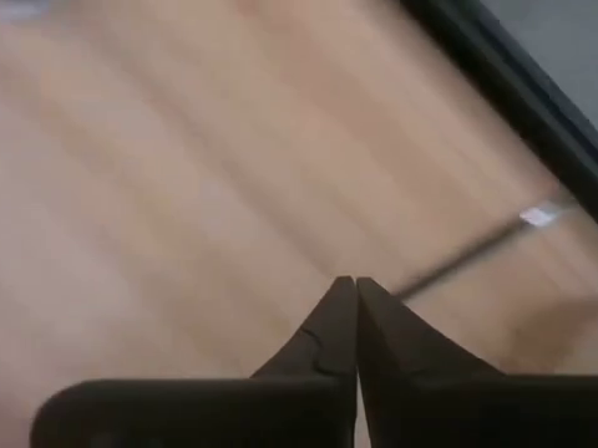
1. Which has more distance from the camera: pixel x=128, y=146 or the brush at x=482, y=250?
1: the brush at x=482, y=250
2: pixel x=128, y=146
1: the brush at x=482, y=250
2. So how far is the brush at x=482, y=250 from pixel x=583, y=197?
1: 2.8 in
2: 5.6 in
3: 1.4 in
1: 2.8 in
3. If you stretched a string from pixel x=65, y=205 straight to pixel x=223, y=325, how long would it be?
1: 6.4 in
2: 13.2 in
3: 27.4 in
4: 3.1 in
4: 3.1 in
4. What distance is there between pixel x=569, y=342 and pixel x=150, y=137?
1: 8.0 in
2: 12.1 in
1: 8.0 in
